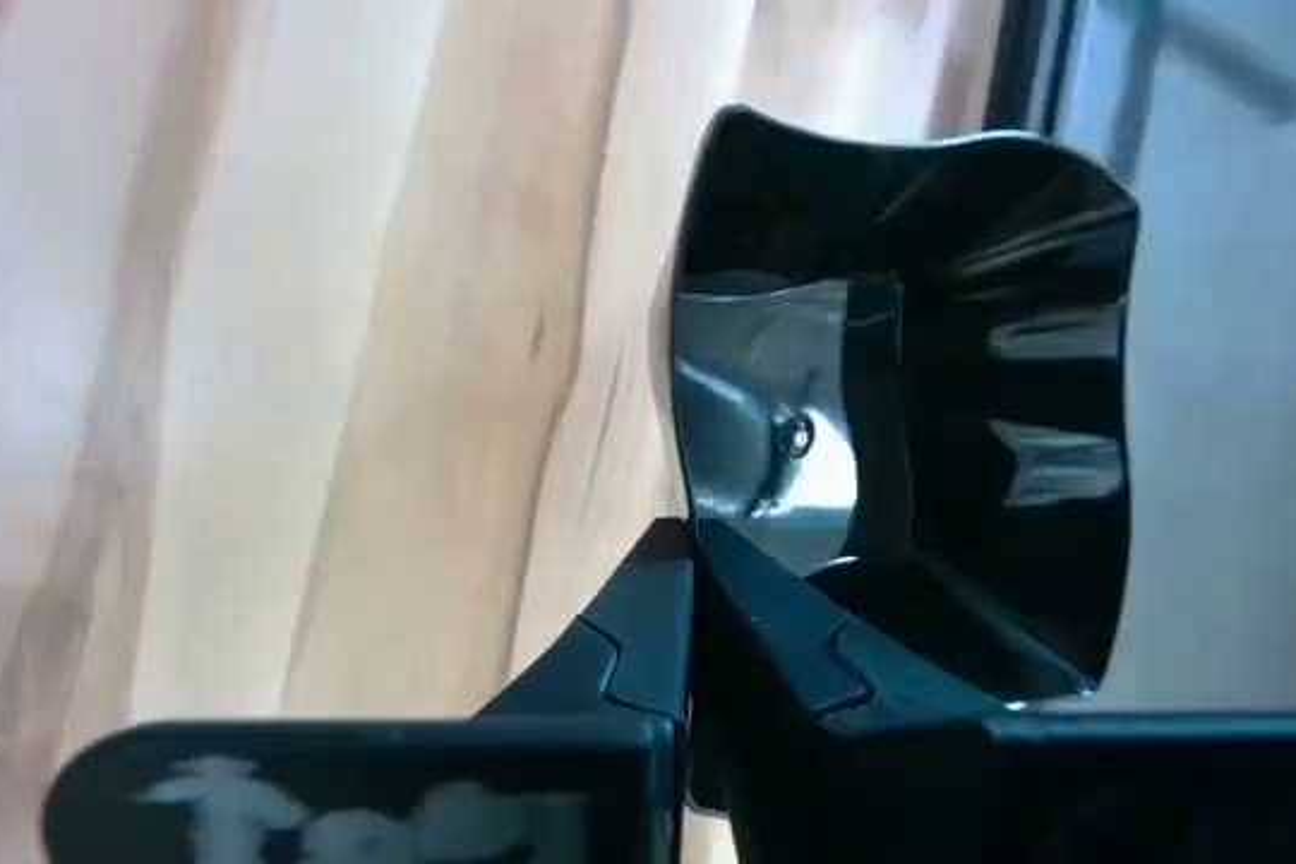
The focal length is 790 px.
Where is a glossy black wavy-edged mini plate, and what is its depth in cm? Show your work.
Position in the image: (901, 274)
Edge pixels: (672, 385), (1121, 426)
Size in pixels = √((1121 - 672)² + (426 - 385)²) = 451 px
Real size ≈ 7.6 cm
Distance = focal length · real size / size in pixels = 790 · 7.6 / 451 = 13.3 cm
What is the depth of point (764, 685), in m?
0.073
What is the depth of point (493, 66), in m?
0.210
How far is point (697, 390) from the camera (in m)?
0.140
